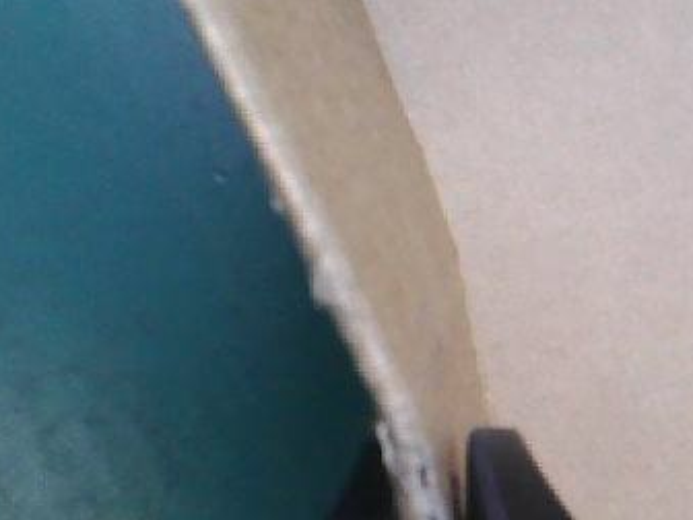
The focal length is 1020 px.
Q1. how far away is the point at x=133, y=126 from the camera in this shot
In centimeters, please. Roughly is fine. Format: JSON
A1. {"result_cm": 17}

Q2. how far away is the point at x=54, y=139 from the camera in this shot
In centimeters, please. Roughly is fine. Format: JSON
A2. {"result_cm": 17}

Q3. how far away is the point at x=496, y=333 from the camera in this shot
In centimeters, please. Roughly is fine. Format: JSON
A3. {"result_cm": 19}

Q4. how far away is the point at x=541, y=415 from the camera in this shot
In centimeters, please. Roughly is fine. Format: JSON
A4. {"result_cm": 19}

